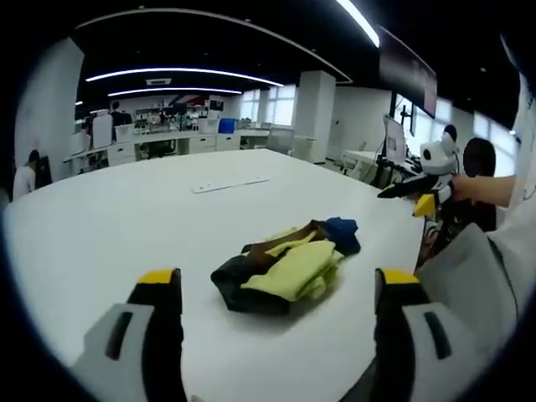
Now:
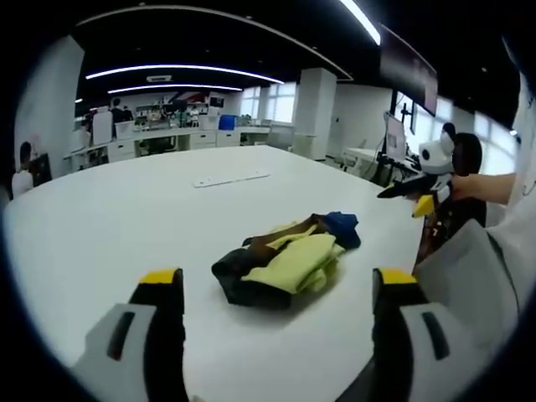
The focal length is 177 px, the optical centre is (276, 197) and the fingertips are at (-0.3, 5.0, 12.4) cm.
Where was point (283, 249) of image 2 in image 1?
[282, 257]
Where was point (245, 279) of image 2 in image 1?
[245, 287]
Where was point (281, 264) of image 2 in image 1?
[280, 271]
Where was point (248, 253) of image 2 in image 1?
[248, 260]
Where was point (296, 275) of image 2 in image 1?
[295, 282]
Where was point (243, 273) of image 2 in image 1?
[242, 281]
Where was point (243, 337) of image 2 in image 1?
[242, 343]
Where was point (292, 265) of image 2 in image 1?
[291, 272]
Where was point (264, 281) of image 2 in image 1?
[263, 289]
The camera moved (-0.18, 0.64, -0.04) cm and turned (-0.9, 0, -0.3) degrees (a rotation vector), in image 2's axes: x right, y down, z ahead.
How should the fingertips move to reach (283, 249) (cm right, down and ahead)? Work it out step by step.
Match in image 1: (282, 257)
Lens distortion: small
Without the rotation = (282, 257) rotated by (0.9, 0, 0.3) degrees = (282, 254)
Disparity in y = 254 - 249 = 5 px, too small to triangulate
Depth by eye ≈ 25.8 cm
Right of the camera ≈ 1.1 cm
Down from the camera ≈ 8.0 cm
Offset = (right, down, depth) - fingertips = (1.1, 8.0, 25.8) - (-0.3, 5.0, 12.4) = (1.4, 3.0, 13.4) cm
Is that point where the fingertips would close? no
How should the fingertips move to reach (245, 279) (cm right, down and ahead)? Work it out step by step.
Match in image 1: (245, 287)
Lens distortion: small
Without the rotation = (245, 287) rotated by (0.9, 0, 0.3) degrees = (245, 283)
Disparity in y = 283 - 279 = 4 px, too small to triangulate
Depth by eye ≈ 21.1 cm
Right of the camera ≈ -4.0 cm
Down from the camera ≈ 10.7 cm
Offset = (right, down, depth) - fingertips = (-4.0, 10.7, 21.1) - (-0.3, 5.0, 12.4) = (-3.7, 5.7, 8.7) cm
Is that point where the fingertips would close? no
